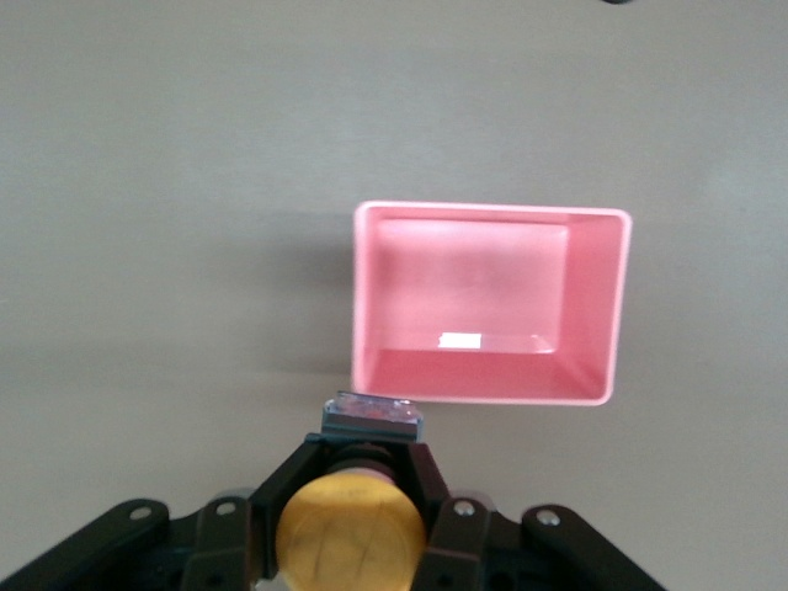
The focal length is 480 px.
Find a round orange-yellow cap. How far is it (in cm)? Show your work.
Position in the image: (351, 531)
Endpoints: (277, 530), (424, 530)
Apparent size = 424 - 277 = 147 px
Actual size ~ 3.7 cm
Distance = focal length * actual size / apparent size = 480 * 3.7 / 147 = 12.1 cm
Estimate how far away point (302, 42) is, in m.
0.30
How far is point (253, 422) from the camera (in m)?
0.34
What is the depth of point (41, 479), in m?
0.35
